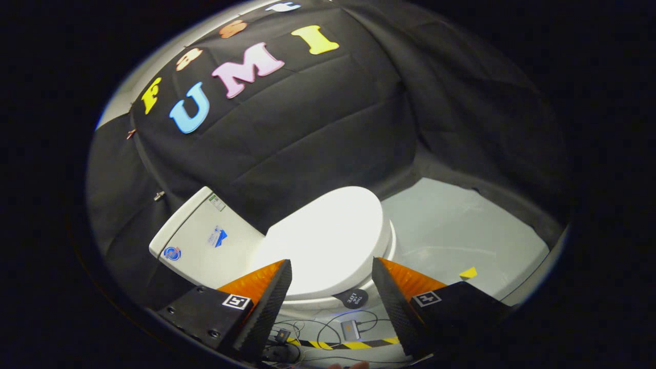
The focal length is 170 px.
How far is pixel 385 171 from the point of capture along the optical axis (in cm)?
95.2

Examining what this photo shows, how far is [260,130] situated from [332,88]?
1.409 ft

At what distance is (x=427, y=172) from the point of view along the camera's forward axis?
3.014 ft

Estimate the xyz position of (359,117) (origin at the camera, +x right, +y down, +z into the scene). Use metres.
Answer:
(0.134, -0.427, 0.767)

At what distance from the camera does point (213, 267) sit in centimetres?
32.3

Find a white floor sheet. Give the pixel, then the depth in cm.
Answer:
(461,236), 52.6 cm

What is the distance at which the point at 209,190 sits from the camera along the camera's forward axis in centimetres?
48.2

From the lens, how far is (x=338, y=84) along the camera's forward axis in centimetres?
66.1

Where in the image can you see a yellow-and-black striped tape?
[353,345]

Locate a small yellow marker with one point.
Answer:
(469,273)

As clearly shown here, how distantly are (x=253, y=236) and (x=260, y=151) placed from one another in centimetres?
49.6

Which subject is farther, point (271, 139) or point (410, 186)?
point (410, 186)

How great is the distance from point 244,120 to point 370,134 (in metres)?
0.663

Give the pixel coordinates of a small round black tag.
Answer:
(355, 298)

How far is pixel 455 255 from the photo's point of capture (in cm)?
48.6

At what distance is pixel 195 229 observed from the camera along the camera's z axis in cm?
34.4

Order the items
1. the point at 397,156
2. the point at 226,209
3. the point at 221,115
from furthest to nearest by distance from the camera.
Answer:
1. the point at 397,156
2. the point at 221,115
3. the point at 226,209

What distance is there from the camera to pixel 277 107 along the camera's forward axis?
687 millimetres

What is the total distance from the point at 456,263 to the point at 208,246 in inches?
33.49

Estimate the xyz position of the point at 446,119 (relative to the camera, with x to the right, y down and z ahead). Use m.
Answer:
(0.555, -0.403, 0.612)
